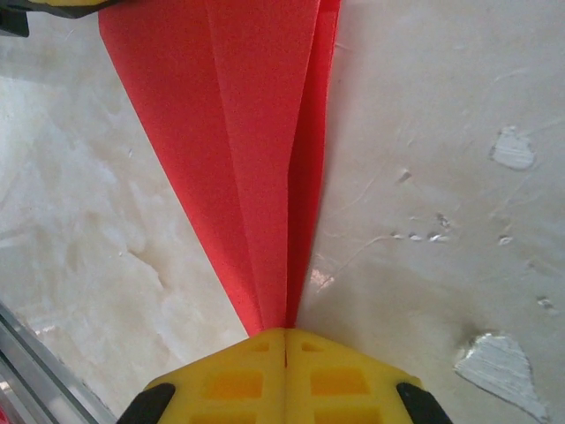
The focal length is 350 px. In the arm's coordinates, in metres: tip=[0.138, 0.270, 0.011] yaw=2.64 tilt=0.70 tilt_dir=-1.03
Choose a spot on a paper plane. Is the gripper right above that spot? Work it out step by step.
Paper plane: pixel (256, 132)
Going straight down, the gripper lands at: (292, 341)
Gap right in the picture ≈ -0.008 m
Gap up in the picture ≈ 0.057 m
Picture right, in the arm's axes = (cos(yaw), sin(yaw)) = (cos(2.64), sin(2.64)) = (-0.877, 0.481)
Picture up, in the arm's axes = (-sin(yaw), cos(yaw)) = (-0.481, -0.877)
Move = gap right × picture right + gap up × picture up = -0.008 × (-0.877, 0.481) + 0.057 × (-0.481, -0.877) = (-0.020, -0.054) m
New position = tip + move = (0.138, 0.270) + (-0.020, -0.054) = (0.118, 0.216) m
Length of the move = √((-0.020)² + (-0.054)²) = 0.058 m
Lined up (within 0.02 m)? 0.058 ≥ 0.02, so no
